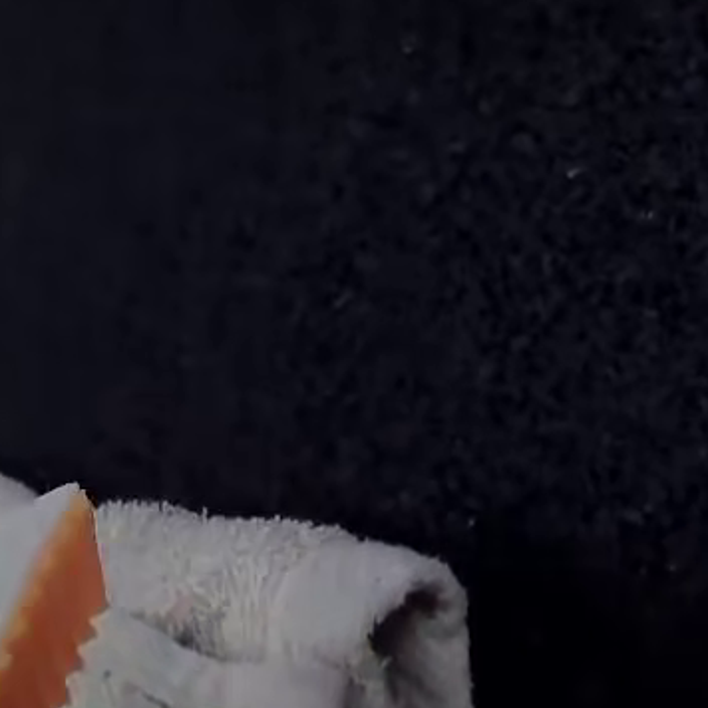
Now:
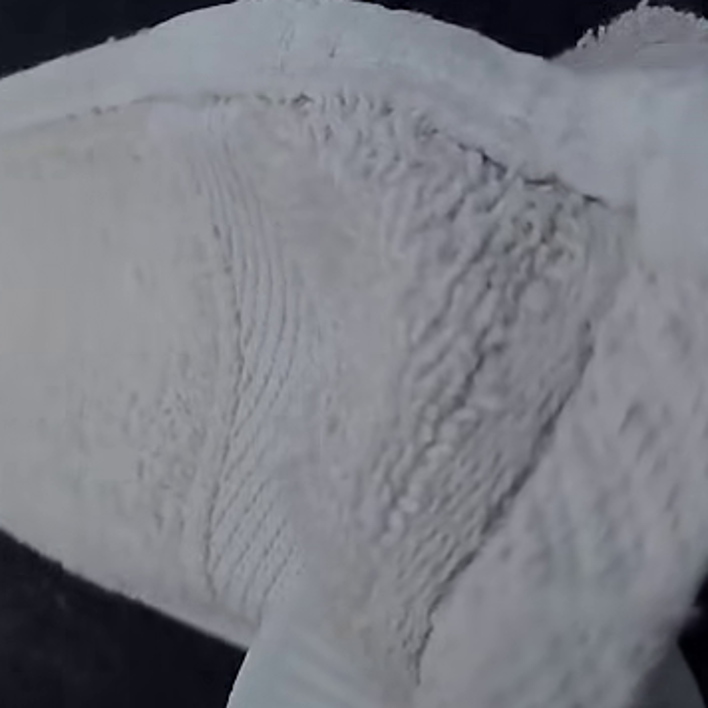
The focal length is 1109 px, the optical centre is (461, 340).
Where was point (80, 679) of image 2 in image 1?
out of view
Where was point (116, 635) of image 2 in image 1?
out of view
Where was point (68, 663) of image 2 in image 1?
out of view
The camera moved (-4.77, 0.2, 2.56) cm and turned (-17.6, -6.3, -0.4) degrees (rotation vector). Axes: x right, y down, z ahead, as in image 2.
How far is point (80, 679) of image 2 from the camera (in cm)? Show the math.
Match in image 1: out of view, so can't triangulate
Depth ≈ 22.8 cm
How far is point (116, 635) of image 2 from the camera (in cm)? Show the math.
Match in image 1: out of view, so can't triangulate
Depth ≈ 21.7 cm
